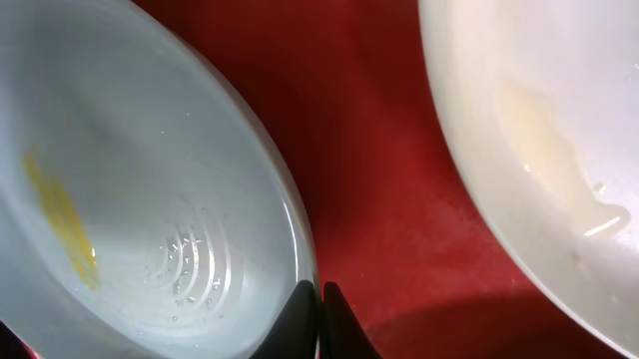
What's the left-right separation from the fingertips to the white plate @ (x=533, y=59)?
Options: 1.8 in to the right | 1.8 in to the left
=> 1.8 in to the right
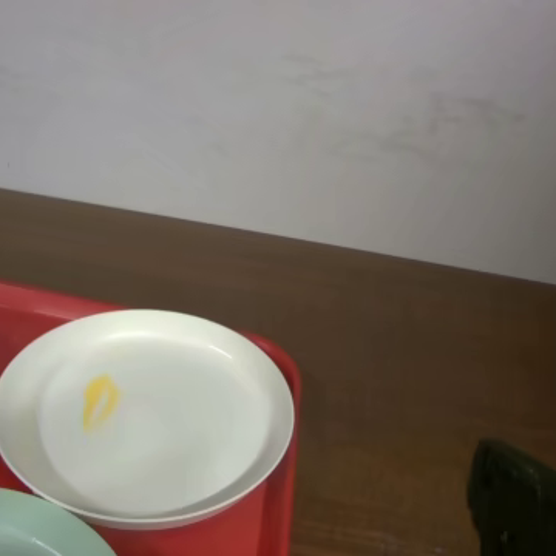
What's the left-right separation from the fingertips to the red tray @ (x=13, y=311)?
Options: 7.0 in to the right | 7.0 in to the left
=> 7.0 in to the left
